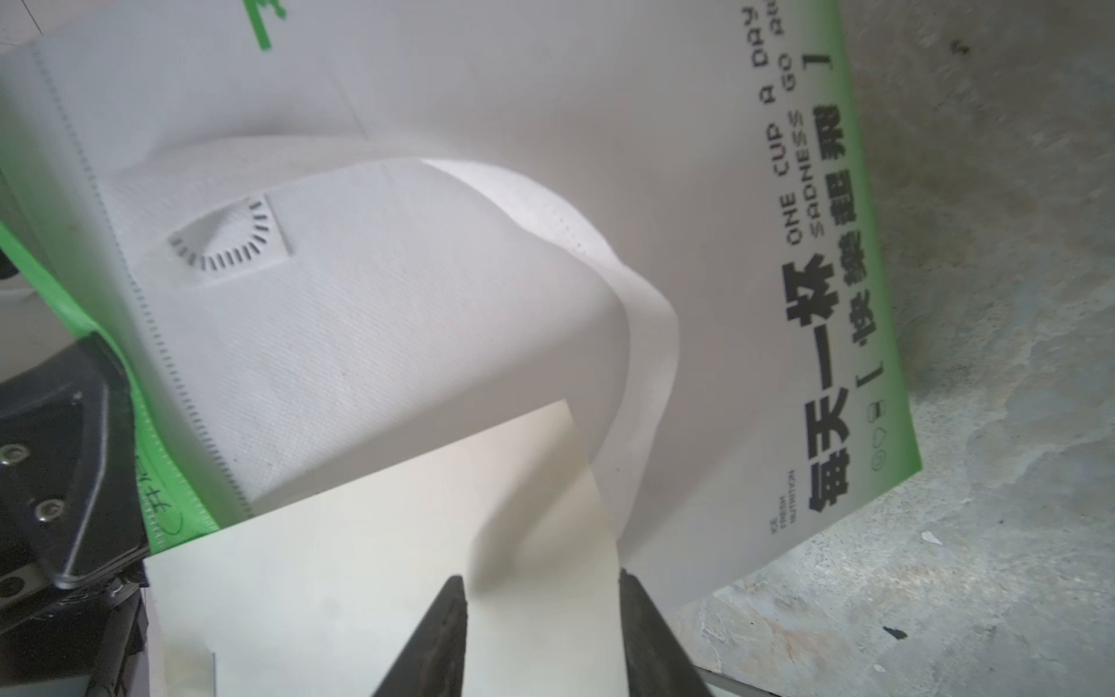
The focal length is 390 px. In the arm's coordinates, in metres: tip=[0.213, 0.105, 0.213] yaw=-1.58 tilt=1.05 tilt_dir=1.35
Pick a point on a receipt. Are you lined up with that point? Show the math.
Receipt: at (373, 554)
Where the gripper would land, going straight down: (777, 479)
Gap right in the image ≈ -0.038 m
Gap up in the image ≈ -0.004 m
Image right, in the arm's axes = (cos(yaw), sin(yaw)) = (cos(-1.58), sin(-1.58)) = (-0.009, -1.000)
Image up, in the arm's axes = (-sin(yaw), cos(yaw)) = (1.000, -0.009)
Move = gap right · image right + gap up · image up = -0.038 · (-0.009, -1.000) + (-0.004) · (1.000, -0.009) = (-0.004, 0.038) m
Goal = tip + move = (0.213, 0.105) + (-0.004, 0.038) = (0.209, 0.143) m
Distance to move = √((-0.004)² + 0.038²) = 0.038 m
Lined up (within 0.02 m)? 0.038 ≥ 0.02, so no
